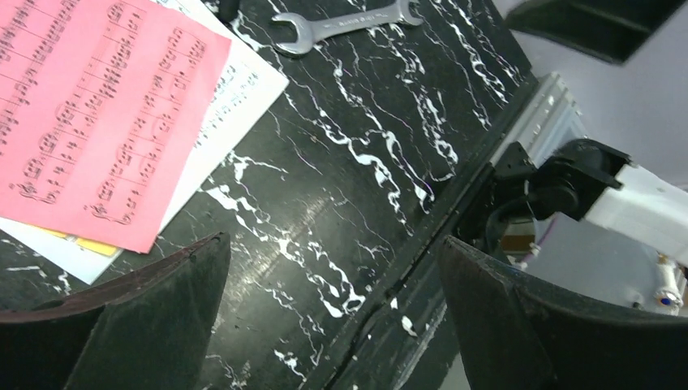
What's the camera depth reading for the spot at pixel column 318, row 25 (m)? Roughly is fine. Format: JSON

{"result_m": 0.39}

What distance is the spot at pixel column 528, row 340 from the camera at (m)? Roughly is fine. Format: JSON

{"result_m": 0.08}

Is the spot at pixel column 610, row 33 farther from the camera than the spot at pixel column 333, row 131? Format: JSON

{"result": false}

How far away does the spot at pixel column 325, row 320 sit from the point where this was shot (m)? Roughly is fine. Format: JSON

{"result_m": 0.36}

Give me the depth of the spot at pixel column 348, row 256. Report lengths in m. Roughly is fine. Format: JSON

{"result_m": 0.38}

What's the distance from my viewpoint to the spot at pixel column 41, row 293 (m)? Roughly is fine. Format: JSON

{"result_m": 0.25}

